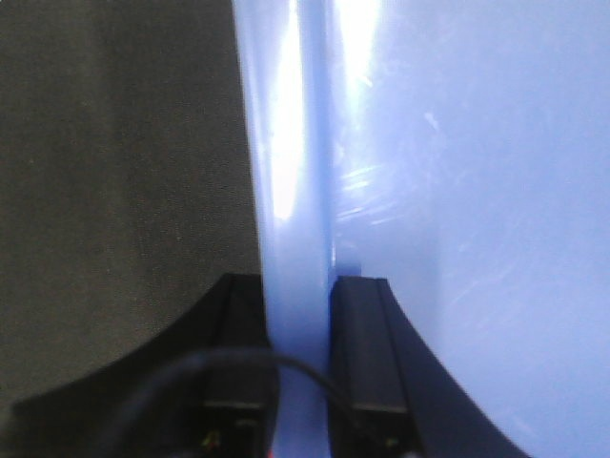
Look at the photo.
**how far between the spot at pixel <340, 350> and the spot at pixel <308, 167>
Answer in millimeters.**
The spot at pixel <308, 167> lies at a distance from the spot at pixel <340, 350> of about 37 millimeters.

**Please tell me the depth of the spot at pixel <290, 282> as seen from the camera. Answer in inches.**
The estimated depth of the spot at pixel <290, 282> from the camera is 3.8 inches.

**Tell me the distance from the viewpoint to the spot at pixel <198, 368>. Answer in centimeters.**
The spot at pixel <198, 368> appears at a camera distance of 7.6 centimeters.

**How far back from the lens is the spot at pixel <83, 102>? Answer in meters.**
Relative to the camera, the spot at pixel <83, 102> sits at a depth of 0.295 meters.

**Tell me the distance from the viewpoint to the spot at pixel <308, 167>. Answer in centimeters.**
The spot at pixel <308, 167> appears at a camera distance of 9.9 centimeters.

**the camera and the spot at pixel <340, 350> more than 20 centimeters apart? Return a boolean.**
false

